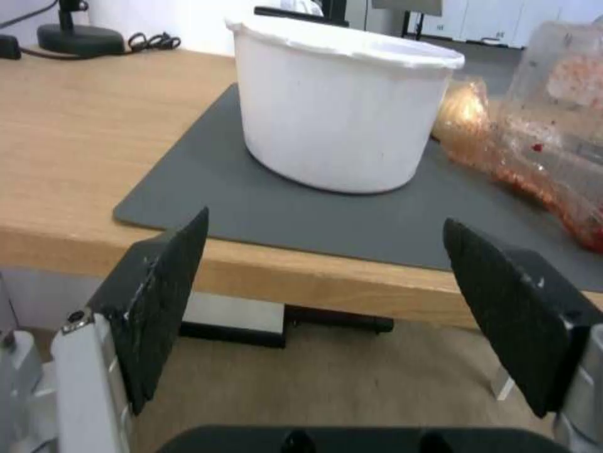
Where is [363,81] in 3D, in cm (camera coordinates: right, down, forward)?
(4.6, -8.0, 22.2)

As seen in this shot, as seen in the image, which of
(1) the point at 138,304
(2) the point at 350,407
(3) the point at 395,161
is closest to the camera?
(1) the point at 138,304

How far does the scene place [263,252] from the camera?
0.719ft

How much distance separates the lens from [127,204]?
0.233m

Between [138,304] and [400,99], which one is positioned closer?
[138,304]

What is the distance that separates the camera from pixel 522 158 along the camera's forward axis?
303 mm

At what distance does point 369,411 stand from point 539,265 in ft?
3.549

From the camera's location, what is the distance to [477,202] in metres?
0.296

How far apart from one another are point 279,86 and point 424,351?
4.030 feet

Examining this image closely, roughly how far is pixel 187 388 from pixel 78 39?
842 mm

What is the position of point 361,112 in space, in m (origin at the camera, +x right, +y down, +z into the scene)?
(0.046, -0.067, 0.236)

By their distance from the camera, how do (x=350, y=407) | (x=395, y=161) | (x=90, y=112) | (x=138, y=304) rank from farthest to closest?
1. (x=350, y=407)
2. (x=90, y=112)
3. (x=395, y=161)
4. (x=138, y=304)

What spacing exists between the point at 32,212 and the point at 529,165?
16.84 inches

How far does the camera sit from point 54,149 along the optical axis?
0.289 m

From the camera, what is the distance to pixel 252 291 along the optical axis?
0.223 m

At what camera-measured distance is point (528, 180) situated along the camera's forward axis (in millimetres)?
298

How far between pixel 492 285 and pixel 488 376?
135.8 centimetres

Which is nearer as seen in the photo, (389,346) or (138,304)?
(138,304)

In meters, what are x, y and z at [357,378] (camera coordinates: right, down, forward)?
(0.206, 0.418, 1.128)

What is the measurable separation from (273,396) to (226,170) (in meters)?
0.905

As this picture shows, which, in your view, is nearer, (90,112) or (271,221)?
(271,221)

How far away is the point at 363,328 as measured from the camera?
1292 mm

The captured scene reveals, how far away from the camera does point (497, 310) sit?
9.4cm
